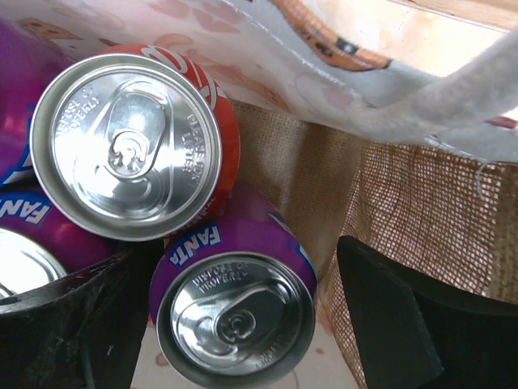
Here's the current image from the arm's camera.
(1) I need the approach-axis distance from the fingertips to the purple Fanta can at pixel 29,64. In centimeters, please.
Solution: 1.6 cm
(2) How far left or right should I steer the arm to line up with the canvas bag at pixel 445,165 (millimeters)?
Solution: right 76 mm
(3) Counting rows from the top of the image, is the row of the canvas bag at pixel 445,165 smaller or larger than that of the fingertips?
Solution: smaller
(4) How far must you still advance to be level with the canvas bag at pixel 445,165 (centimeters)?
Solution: 0.7 cm
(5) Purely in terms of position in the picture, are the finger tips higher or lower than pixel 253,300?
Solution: higher
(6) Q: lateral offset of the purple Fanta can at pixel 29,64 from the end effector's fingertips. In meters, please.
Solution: left 0.069 m
